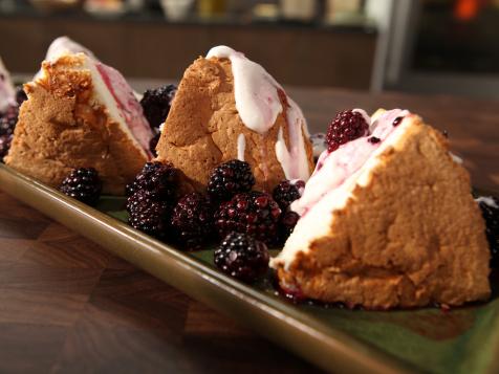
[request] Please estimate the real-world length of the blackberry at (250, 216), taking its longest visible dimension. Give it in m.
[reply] 0.028 m
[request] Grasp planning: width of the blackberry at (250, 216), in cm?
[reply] 1.9 cm
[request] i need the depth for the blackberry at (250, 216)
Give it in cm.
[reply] 36.4 cm
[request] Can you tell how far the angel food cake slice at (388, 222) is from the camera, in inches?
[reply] 12.6 in
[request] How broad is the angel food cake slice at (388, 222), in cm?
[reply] 8.2 cm
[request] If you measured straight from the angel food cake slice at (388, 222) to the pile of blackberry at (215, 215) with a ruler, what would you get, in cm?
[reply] 8.7 cm
